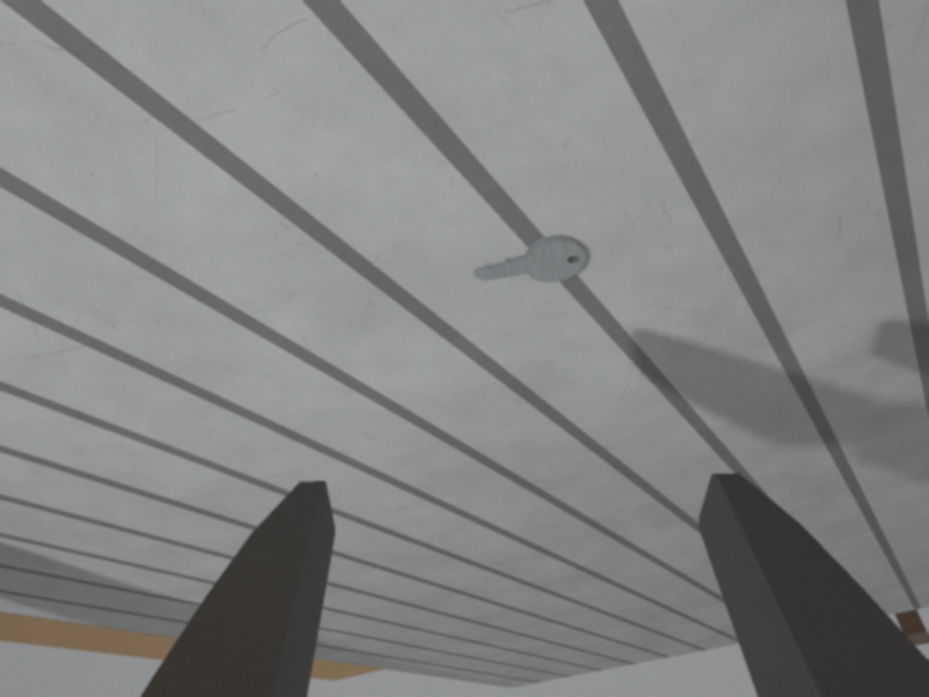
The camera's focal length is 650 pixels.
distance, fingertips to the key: 113 mm.
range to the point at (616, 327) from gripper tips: 149 mm.
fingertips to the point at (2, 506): 352 mm.
